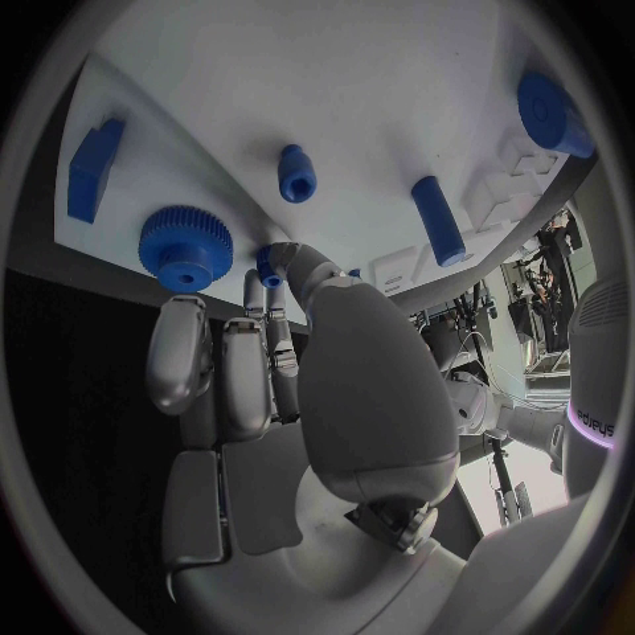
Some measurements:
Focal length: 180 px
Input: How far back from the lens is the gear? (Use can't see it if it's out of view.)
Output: Around 7.9 cm.
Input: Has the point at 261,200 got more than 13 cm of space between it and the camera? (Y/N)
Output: N
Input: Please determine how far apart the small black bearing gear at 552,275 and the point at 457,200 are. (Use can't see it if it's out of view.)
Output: can't see it
